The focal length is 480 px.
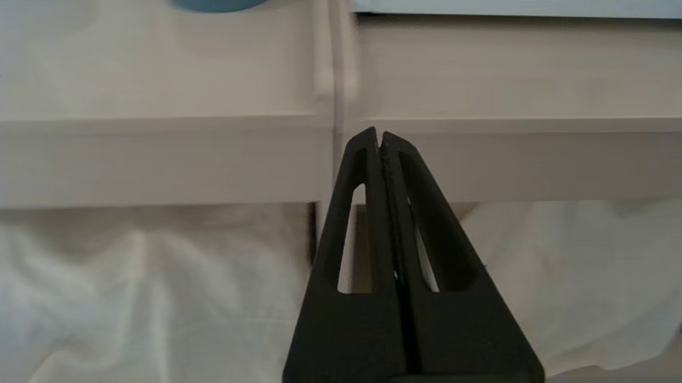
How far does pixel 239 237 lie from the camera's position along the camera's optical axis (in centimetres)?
65.7

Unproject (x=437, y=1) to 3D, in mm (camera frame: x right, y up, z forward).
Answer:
(90, 178, 443)

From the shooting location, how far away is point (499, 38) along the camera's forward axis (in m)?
0.446

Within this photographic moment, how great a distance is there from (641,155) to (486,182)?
0.126 metres

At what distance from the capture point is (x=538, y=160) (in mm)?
394

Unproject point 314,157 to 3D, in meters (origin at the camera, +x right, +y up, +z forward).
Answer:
(-0.022, 0.028, 0.392)

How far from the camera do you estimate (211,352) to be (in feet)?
2.264

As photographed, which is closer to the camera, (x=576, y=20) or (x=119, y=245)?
(x=576, y=20)

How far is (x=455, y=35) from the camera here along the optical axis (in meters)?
0.449

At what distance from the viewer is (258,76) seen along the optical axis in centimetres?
39.2

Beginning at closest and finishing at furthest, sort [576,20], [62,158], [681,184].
[62,158] < [681,184] < [576,20]

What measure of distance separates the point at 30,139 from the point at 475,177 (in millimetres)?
351

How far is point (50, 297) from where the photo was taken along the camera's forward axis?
0.655 meters

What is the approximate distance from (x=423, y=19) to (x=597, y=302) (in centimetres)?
48.5

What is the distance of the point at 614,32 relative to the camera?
0.461m

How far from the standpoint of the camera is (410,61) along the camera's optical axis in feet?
1.355

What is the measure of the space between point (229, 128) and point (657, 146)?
34.1 centimetres

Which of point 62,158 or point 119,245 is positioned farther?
point 119,245

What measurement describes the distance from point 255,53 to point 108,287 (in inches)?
16.09

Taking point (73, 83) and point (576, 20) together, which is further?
point (576, 20)

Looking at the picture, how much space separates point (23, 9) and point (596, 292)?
784mm

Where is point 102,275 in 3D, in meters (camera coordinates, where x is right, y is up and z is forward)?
(-0.314, -0.110, 0.635)

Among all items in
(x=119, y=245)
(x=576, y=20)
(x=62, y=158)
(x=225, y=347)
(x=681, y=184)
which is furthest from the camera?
(x=225, y=347)
